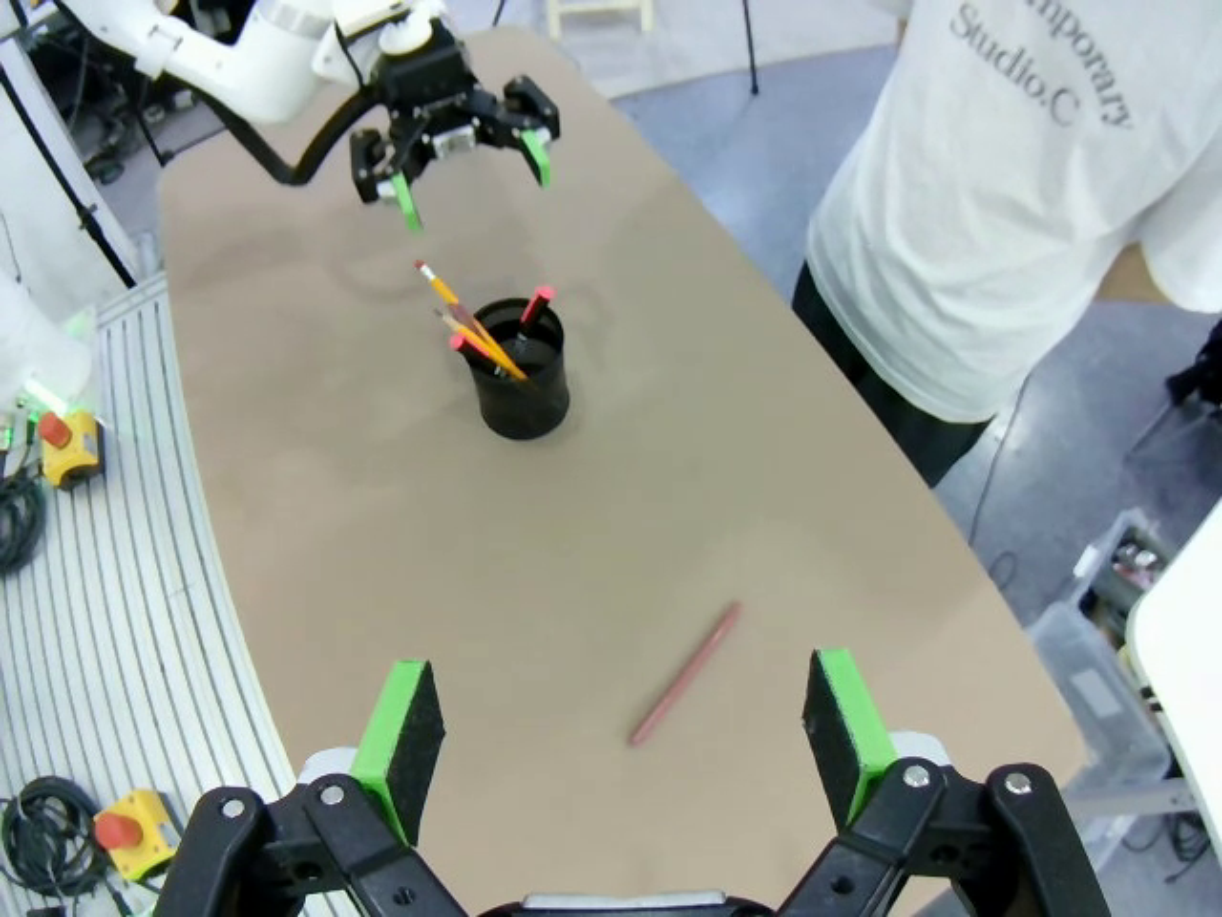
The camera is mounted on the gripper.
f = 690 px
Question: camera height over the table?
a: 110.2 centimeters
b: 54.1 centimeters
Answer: b

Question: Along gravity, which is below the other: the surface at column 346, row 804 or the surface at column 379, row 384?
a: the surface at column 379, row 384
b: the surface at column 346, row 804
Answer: a

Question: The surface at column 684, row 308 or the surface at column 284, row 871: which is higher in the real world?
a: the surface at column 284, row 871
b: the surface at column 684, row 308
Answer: a

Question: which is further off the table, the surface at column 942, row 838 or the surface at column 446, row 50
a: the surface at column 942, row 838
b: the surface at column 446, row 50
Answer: a

